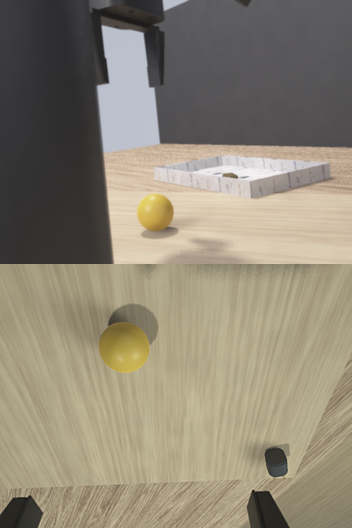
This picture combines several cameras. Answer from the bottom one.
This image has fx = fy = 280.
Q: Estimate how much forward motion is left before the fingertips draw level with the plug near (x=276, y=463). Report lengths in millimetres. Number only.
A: 130
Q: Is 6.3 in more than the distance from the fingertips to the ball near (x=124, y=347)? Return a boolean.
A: true
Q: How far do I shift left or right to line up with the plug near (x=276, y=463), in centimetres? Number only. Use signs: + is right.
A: 12.8
